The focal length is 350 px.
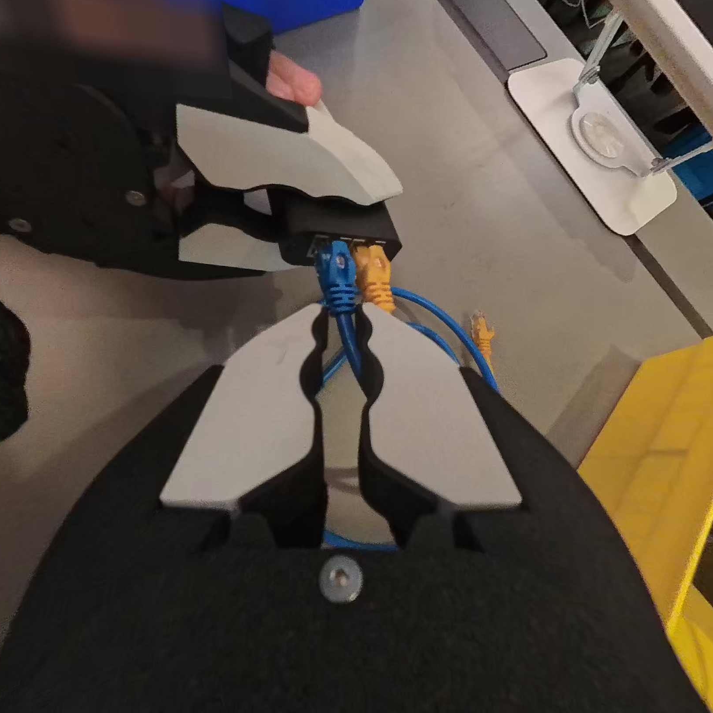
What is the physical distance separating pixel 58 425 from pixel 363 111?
33.2 centimetres

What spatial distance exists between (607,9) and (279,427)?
9.970ft

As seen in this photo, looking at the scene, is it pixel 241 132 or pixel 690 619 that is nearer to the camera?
pixel 241 132

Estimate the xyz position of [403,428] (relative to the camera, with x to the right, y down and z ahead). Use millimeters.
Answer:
(10, 15, 79)

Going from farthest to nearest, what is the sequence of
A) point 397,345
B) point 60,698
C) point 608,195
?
1. point 608,195
2. point 397,345
3. point 60,698

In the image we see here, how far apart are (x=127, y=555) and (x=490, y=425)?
7.1 centimetres

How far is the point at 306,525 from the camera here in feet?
0.704

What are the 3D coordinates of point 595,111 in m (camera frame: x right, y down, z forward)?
(0.291, -0.300, 0.422)

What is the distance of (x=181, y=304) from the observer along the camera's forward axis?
0.723ft

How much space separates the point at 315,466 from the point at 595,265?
0.402m

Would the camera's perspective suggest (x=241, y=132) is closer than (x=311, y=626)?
No

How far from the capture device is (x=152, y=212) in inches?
4.96

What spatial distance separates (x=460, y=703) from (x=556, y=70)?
23.45 inches

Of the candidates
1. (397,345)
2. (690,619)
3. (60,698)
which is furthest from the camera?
(690,619)

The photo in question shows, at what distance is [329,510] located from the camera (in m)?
0.224

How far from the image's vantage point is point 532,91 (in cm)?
39.6

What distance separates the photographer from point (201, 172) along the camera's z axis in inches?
4.66

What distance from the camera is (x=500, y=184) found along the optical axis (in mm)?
347

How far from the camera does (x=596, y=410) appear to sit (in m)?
0.317

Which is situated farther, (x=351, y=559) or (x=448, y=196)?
(x=448, y=196)

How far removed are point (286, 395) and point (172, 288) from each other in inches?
6.98

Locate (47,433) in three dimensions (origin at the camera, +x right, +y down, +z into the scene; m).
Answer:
(-0.163, 0.040, 0.184)

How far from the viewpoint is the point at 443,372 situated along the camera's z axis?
0.309ft
